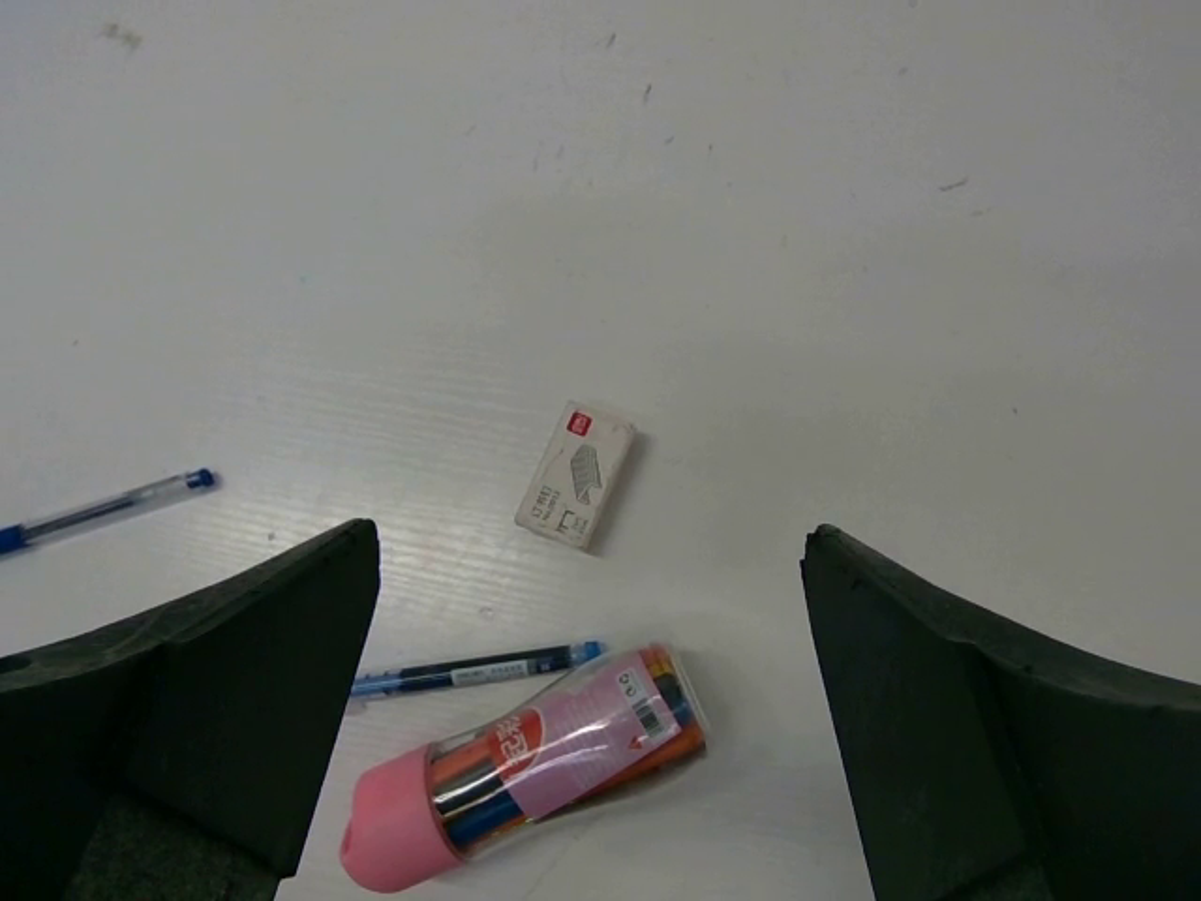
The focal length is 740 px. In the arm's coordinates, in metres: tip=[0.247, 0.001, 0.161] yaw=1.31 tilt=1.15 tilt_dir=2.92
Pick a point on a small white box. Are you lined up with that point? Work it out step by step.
Small white box: at (569, 492)
Where the gripper would land if lowered straight down: (637, 595)
Error right in the picture ≈ -0.025 m
Error up in the picture ≈ 0.038 m
Picture right, in the arm's axes = (cos(yaw), sin(yaw)) = (cos(1.31), sin(1.31)) = (0.258, 0.966)
Picture up, in the arm's axes = (-sin(yaw), cos(yaw)) = (-0.966, 0.258)
Move = error right × picture right + error up × picture up = -0.025 × (0.258, 0.966) + 0.038 × (-0.966, 0.258) = (-0.043, -0.014) m
Target = tip + move = (0.247, 0.001) + (-0.043, -0.014) = (0.204, -0.013) m
Length of the move = √((-0.043)² + (-0.014)²) = 0.045 m
Lined up (within 0.02 m)? 0.045 ≥ 0.02, so no
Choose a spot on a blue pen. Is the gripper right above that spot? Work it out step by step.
Blue pen: at (30, 534)
Where the gripper would land if lowered straight down: (637, 595)
Error right in the picture ≈ -0.262 m
Error up in the picture ≈ 0.025 m
Picture right, in the arm's axes = (cos(yaw), sin(yaw)) = (cos(1.31), sin(1.31)) = (0.258, 0.966)
Picture up, in the arm's axes = (-sin(yaw), cos(yaw)) = (-0.966, 0.258)
Move = error right × picture right + error up × picture up = -0.262 × (0.258, 0.966) + 0.025 × (-0.966, 0.258) = (-0.092, -0.247) m
Target = tip + move = (0.247, 0.001) + (-0.092, -0.247) = (0.155, -0.246) m
Length of the move = √((-0.092)² + (-0.247)²) = 0.264 m
Lined up (within 0.02 m)? 0.264 ≥ 0.02, so no
